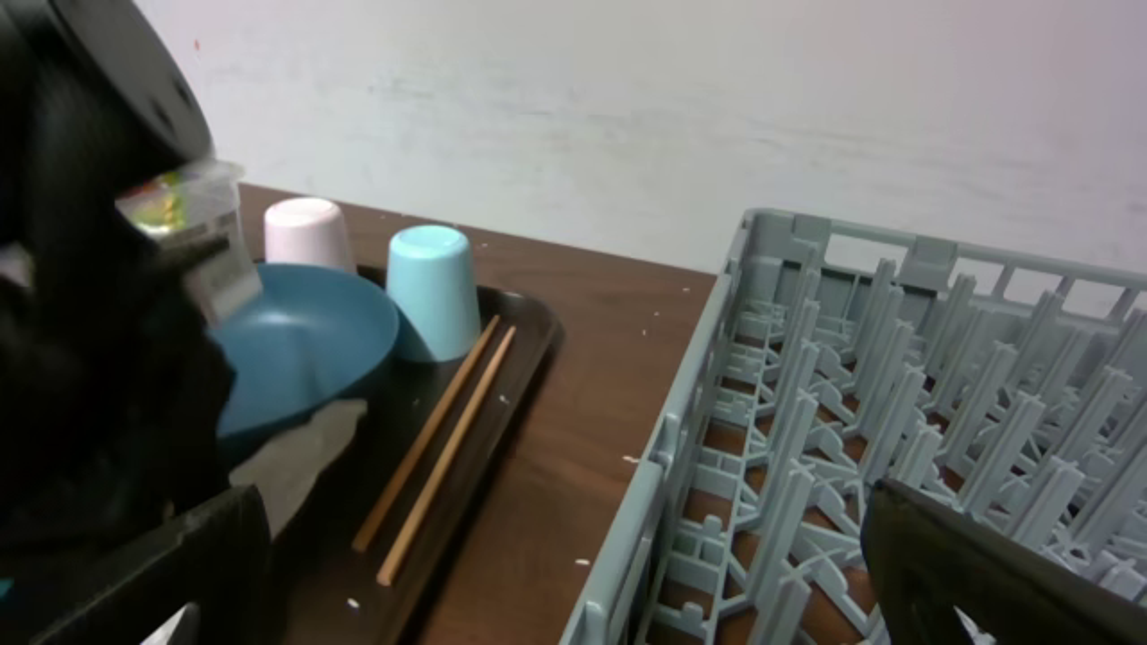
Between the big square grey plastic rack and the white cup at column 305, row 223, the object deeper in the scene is the white cup.
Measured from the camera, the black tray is 25.9 cm away.
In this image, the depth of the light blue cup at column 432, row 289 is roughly 40.7 cm.
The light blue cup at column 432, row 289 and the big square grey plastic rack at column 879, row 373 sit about 29.8 cm from each other.
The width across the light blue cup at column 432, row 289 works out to 6.0 cm.
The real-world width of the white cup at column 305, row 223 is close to 5.9 cm.
